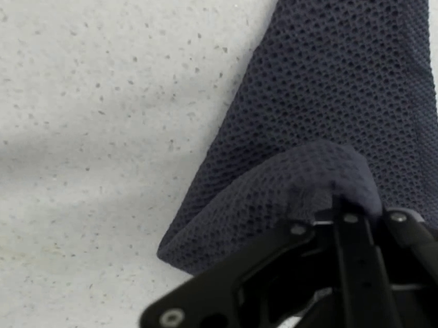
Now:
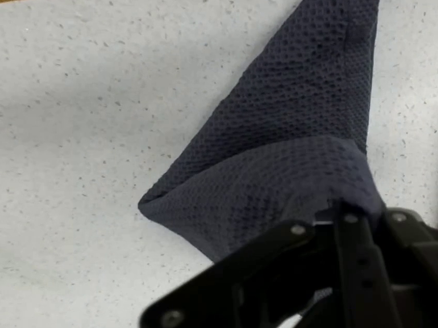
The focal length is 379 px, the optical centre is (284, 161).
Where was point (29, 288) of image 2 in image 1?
[8, 266]
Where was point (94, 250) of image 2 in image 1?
[108, 200]
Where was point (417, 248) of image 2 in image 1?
on the gripper
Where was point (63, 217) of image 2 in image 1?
[67, 150]
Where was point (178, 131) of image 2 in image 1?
[241, 11]
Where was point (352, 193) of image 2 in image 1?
on the gripper
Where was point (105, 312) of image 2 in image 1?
[115, 296]
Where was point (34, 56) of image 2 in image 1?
out of view
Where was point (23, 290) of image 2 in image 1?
out of view
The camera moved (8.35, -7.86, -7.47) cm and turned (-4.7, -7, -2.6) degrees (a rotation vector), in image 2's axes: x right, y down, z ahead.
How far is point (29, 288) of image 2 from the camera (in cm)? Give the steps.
Same point in image 1: (8, 266)
Lens distortion: small
With the camera's turn undone = (8, 266) rotated by (4.7, 7, 2.6) degrees = (74, 216)
Disparity in y = 216 - 288 = -72 px
Pixels from centre = 216 - 161 = 55 px
Depth = (focal length * move down - pixels from centre * move ahead) / disparity = (379 * (-7.86) - 55 * (-7.47)) / (-72) = (-2978.94 - (-410.85)) / (-72) = -2568.09 / (-72) = 35.7 cm
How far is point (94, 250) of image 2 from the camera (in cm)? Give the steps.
Same point in image 1: (108, 200)
Lens distortion: small
With the camera's turn undone = (108, 200) rotated by (4.7, 7, 2.6) degrees = (161, 161)
Disparity in y = 161 - 250 = -89 px
Pixels from centre = 161 - 161 = 0 px
Depth = (focal length * move down - pixels from centre * move ahead) / disparity = (379 * (-7.86) - 0 * (-7.47)) / (-89) = (-2978.94 - 0) / (-89) = -2978.94 / (-89) = 33.5 cm
